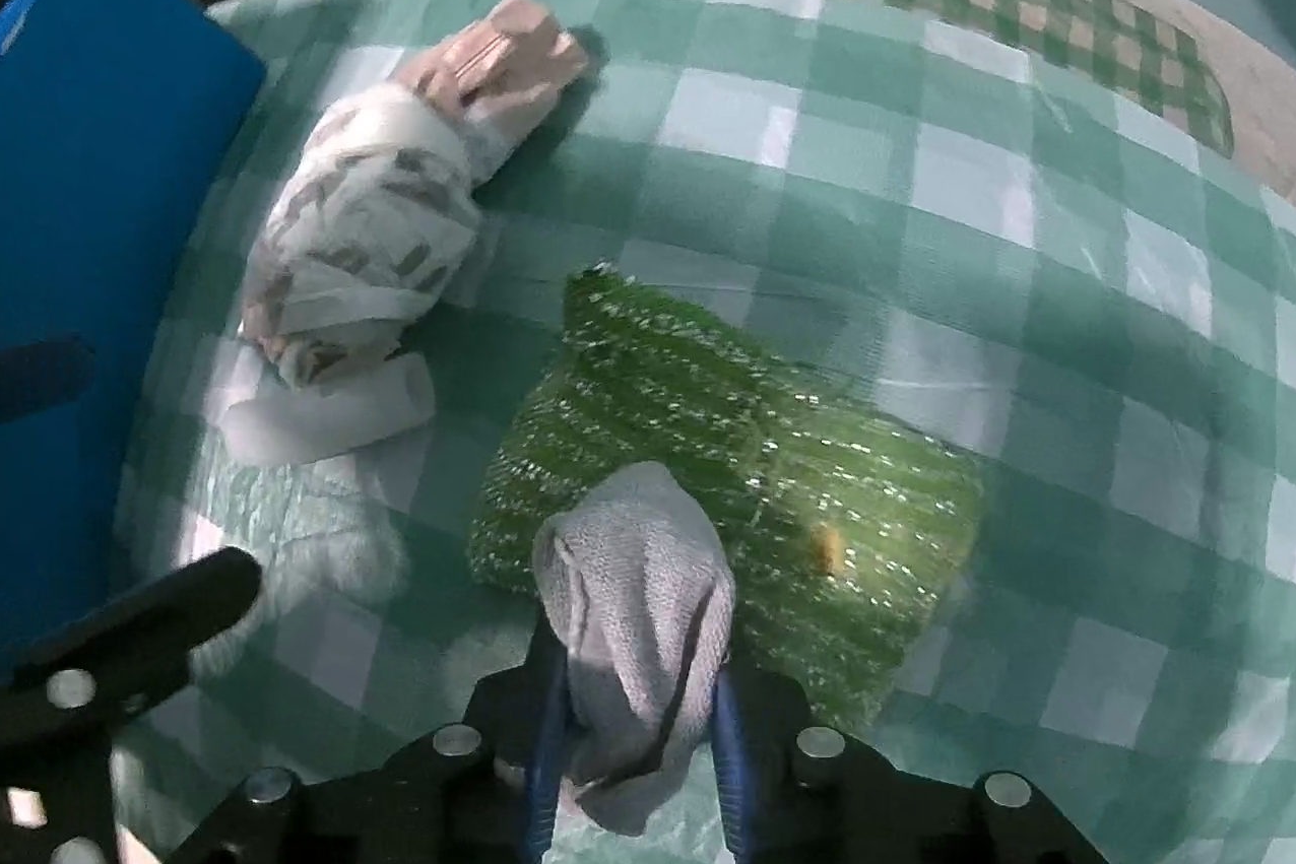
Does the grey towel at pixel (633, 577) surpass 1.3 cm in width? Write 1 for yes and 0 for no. 1
